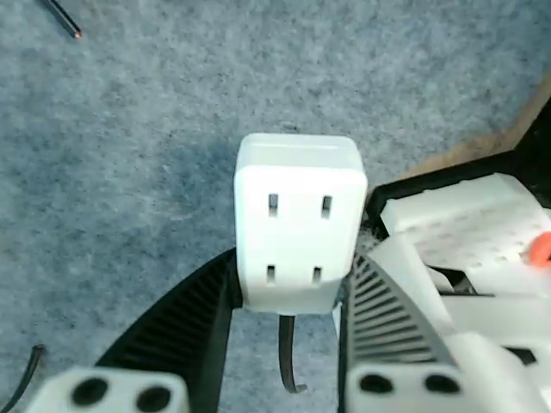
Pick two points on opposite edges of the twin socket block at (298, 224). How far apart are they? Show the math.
Actual span ≈ 3.4 cm
Edge pixels: (235, 222), (359, 227)
Span in pixels = √((359 - 235)² + (227 - 222)²) = 124 px
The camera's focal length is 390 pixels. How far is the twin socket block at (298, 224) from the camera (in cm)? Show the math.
Depth = focal length · actual span / span in pixels = 390 · 3.4 / 124 = 10.7 cm
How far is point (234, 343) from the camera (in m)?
0.196
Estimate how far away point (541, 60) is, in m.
0.157
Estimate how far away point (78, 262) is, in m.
0.168
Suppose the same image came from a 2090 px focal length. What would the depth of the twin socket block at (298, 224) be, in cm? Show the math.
Depth = focal length · actual span / span in pixels = 2090 · 3.4 / 124 = 57.3 cm
